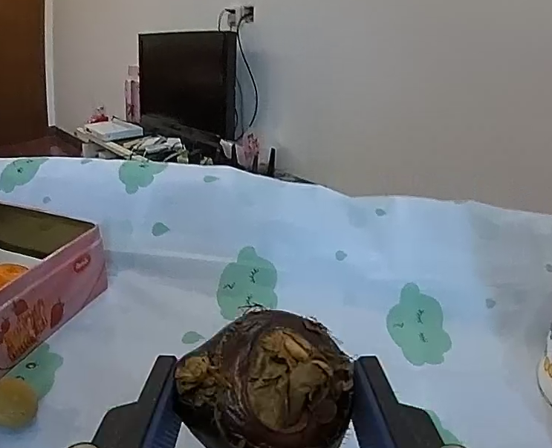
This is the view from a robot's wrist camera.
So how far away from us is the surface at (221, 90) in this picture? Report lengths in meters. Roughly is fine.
1.8 metres
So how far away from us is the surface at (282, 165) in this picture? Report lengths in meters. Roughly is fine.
1.8 metres
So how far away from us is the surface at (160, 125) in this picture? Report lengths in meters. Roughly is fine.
2.1 metres
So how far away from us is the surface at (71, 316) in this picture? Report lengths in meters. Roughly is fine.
0.3 metres
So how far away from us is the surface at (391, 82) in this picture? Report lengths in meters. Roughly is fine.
1.4 metres
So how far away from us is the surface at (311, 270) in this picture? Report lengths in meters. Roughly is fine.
0.3 metres
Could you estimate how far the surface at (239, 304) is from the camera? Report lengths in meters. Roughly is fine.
0.3 metres
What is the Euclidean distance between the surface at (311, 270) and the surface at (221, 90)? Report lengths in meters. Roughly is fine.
1.6 metres
